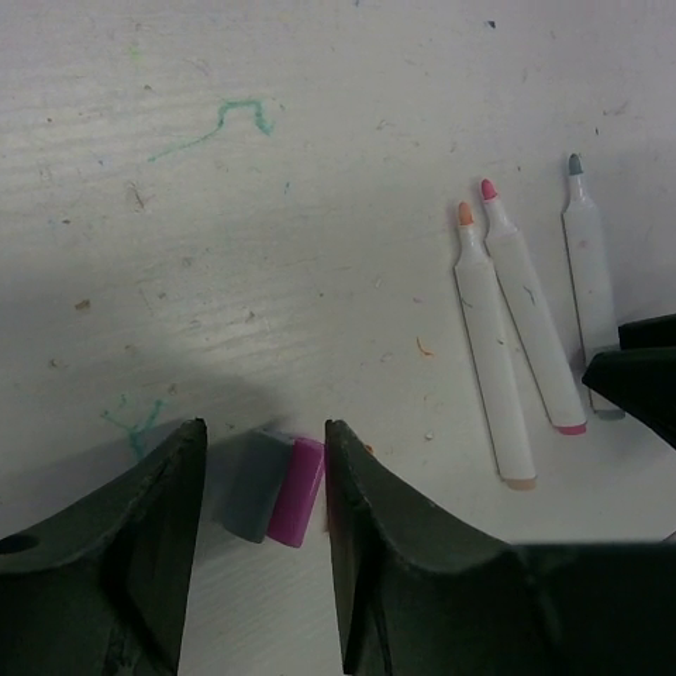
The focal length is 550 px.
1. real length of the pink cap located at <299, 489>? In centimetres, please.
~3.1 cm
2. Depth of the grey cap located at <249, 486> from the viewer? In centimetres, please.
~16.1 cm
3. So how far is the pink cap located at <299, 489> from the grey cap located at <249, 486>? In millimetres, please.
~14 mm
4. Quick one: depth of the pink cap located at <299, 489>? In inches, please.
~6.3 in
